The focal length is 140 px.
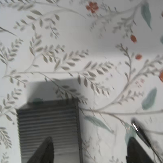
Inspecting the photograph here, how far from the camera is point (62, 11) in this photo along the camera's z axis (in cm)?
17.1

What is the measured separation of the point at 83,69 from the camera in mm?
177

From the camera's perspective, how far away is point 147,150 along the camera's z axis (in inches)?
7.17

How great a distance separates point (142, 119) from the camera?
0.18 m

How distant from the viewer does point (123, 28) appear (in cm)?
16.9

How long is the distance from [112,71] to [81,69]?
4.0cm

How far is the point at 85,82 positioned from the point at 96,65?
2.5 cm

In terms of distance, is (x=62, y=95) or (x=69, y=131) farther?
(x=62, y=95)

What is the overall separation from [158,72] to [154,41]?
3.8 centimetres

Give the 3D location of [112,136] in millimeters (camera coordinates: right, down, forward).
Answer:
(41, 66, 183)

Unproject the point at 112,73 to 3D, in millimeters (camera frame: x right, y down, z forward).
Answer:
(41, -11, 175)

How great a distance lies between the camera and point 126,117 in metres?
0.18

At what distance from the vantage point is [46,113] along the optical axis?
0.16 metres

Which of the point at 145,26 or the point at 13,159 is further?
the point at 13,159

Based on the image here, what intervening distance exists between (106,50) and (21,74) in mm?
114

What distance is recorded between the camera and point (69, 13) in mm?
171

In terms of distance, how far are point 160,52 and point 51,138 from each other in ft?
0.54

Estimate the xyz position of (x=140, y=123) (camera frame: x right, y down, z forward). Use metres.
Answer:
(0.078, 0.051, 0.179)

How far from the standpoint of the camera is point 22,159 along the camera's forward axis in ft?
0.54

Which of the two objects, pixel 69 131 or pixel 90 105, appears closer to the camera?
pixel 69 131
